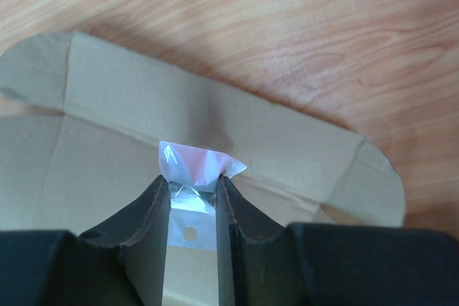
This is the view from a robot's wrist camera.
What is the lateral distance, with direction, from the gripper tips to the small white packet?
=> Right by 0.8 cm
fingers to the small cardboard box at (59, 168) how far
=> Roughly 8.4 cm
